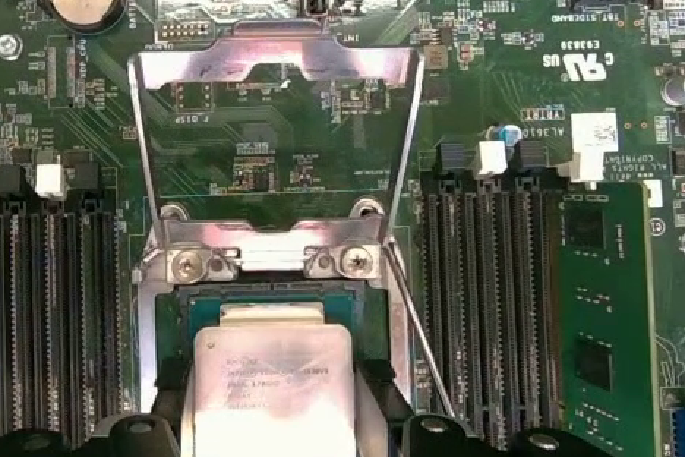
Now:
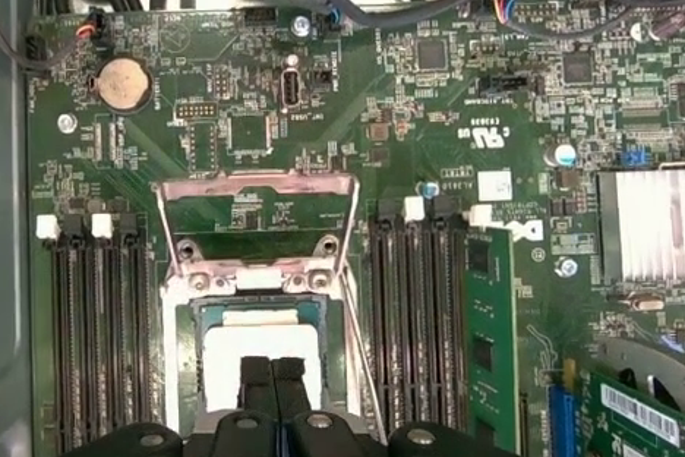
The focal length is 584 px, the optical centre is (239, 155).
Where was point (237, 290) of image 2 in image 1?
[241, 273]
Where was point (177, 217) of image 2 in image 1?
[159, 175]
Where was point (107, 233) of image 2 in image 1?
[56, 191]
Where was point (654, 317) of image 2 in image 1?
out of view
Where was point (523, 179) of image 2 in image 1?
[633, 124]
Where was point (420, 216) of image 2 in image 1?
[501, 167]
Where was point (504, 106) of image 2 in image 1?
[606, 24]
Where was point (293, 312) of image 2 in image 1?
[317, 307]
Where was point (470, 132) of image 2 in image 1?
[560, 59]
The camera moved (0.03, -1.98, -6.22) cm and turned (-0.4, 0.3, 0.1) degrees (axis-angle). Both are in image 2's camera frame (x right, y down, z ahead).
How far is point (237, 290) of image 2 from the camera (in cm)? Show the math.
Match in image 1: (241, 273)
Lens distortion: small
Corrected for the turn = (241, 273) rotated by (0.4, -0.3, -0.1) degrees = (238, 269)
Parallax in y = 269 − 290 = -21 px
Pixels from centre = 269 − 155 = 114 px
Depth = (focal length × move down − pixels from centre × move ahead) / parallax = (584 × (-1.98) − 114 × (-6.22)) / (-21) = (-1156.32 − (-709.08)) / (-21) = -447.24 / (-21) = 21.3 cm
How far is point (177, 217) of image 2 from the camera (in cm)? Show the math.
Match in image 1: (159, 175)
Lens distortion: small
Corrected for the turn = (159, 175) rotated by (0.4, -0.3, -0.1) degrees = (156, 171)
Parallax in y = 171 − 217 = -46 px
Pixels from centre = 171 − 155 = 16 px
Depth = (focal length × move down − pixels from centre × move ahead) / parallax = (584 × (-1.98) − 16 × (-6.22)) / (-46) = (-1156.32 − (-99.52)) / (-46) = -1056.8 / (-46) = 23.0 cm
